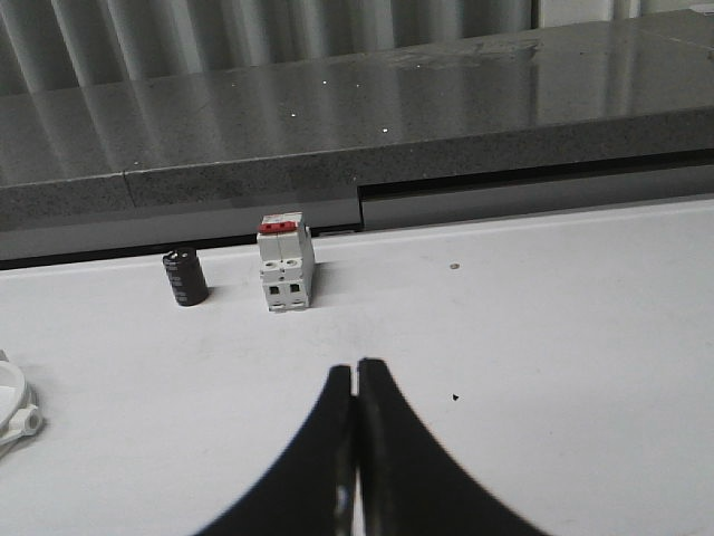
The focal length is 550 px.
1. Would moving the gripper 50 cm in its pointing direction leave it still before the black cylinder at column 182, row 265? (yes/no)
No
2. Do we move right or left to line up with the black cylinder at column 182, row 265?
Left
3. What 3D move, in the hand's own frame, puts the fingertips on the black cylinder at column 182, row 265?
15.3 cm to the left / 10.4 cm down / 34.2 cm forward
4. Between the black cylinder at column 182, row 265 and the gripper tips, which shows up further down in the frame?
The gripper tips
